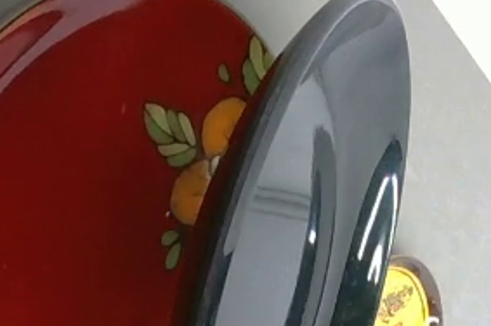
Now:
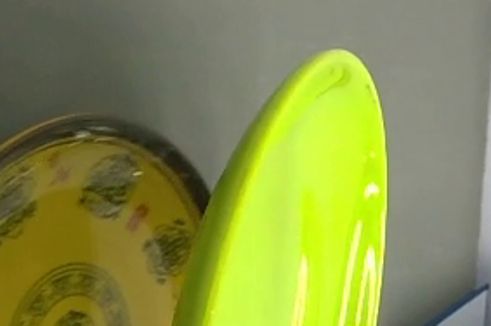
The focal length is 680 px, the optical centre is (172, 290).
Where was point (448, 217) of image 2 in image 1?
out of view
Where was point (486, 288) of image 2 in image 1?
out of view
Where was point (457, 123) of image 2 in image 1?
out of view
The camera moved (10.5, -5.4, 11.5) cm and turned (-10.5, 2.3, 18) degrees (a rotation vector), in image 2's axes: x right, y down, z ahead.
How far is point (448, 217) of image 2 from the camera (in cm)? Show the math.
Match in image 1: out of view, so can't triangulate
Depth: about 55.1 cm
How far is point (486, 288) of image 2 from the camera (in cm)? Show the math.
Match in image 1: out of view, so can't triangulate
Depth: about 66.6 cm
